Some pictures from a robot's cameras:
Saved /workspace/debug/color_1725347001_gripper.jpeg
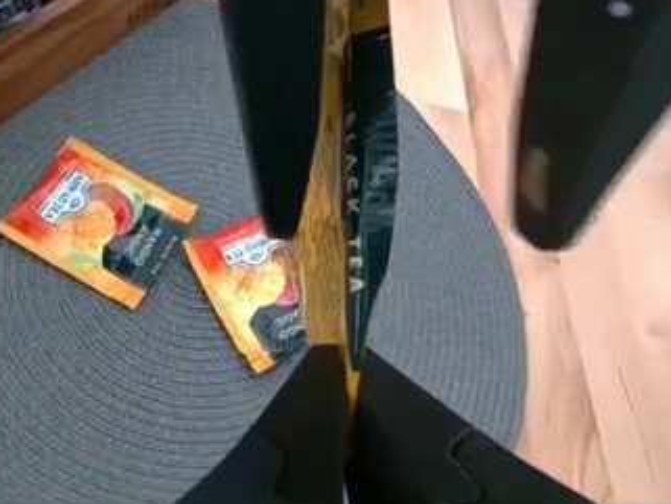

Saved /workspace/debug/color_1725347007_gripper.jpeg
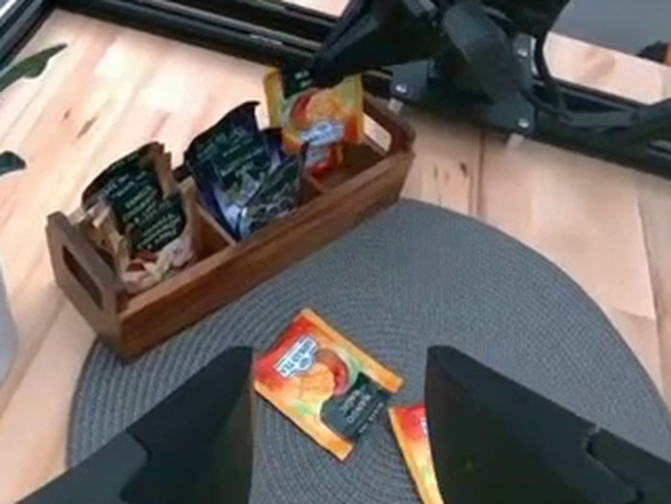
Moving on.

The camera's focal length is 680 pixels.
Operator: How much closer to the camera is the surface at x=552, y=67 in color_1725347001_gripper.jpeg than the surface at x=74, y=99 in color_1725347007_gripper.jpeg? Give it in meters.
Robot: 0.415 m
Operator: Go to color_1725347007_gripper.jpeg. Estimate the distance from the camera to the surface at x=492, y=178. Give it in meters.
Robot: Approx. 0.560 m
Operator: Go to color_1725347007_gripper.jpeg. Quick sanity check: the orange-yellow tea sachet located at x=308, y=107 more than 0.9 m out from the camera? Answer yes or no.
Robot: No
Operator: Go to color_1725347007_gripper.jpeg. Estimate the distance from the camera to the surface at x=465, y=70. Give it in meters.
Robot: Approx. 0.571 m
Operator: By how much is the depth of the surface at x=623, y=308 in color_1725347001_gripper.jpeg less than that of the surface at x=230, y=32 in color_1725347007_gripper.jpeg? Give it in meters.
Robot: 0.152 m
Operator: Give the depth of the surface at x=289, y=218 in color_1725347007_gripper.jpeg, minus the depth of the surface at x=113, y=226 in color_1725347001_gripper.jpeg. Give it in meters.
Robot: 0.092 m
